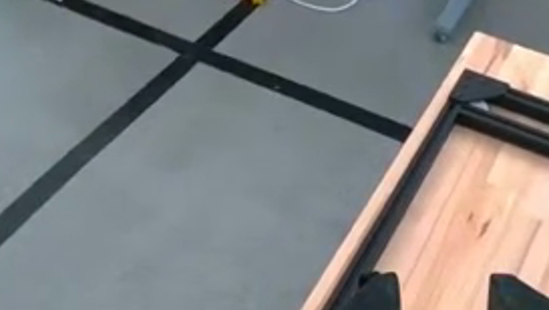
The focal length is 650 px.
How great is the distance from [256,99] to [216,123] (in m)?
0.155

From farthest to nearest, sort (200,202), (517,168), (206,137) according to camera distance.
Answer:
(206,137) > (200,202) > (517,168)

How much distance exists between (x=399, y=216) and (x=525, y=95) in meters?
0.248

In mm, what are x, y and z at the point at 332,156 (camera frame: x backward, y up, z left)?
(-1885, -4, -174)

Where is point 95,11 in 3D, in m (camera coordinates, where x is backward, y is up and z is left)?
(-2.406, 0.489, 0.596)

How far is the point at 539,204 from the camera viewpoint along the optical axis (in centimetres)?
68.3

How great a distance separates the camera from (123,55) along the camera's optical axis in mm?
2239

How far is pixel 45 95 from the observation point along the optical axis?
6.910ft

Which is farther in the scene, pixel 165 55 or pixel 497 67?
pixel 165 55

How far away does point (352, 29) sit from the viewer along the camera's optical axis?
2.312 meters

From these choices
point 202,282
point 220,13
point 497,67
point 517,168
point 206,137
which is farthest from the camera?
point 220,13

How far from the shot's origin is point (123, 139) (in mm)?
1966

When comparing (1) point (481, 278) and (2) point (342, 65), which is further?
(2) point (342, 65)

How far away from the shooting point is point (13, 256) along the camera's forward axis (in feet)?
5.590

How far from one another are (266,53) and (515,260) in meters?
1.671

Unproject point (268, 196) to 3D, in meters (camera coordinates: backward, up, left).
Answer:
(-1.794, -0.113, 0.009)

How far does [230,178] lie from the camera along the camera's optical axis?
6.064 ft

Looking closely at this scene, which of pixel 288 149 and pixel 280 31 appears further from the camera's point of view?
pixel 280 31

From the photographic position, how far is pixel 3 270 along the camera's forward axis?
167.7 cm

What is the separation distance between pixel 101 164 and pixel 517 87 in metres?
1.347

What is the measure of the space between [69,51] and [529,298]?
2.300 metres

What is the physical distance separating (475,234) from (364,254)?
0.124m

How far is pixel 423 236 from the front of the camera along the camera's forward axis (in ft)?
2.173
